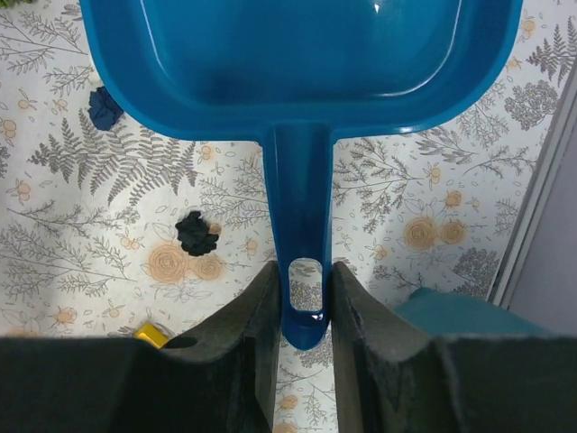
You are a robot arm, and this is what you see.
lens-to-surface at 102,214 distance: 402 mm
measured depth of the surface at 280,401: 453 mm
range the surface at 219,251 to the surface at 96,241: 123 mm
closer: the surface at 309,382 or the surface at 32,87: The surface at 32,87
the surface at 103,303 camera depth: 415 mm
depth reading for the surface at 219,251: 421 mm
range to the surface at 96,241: 405 mm
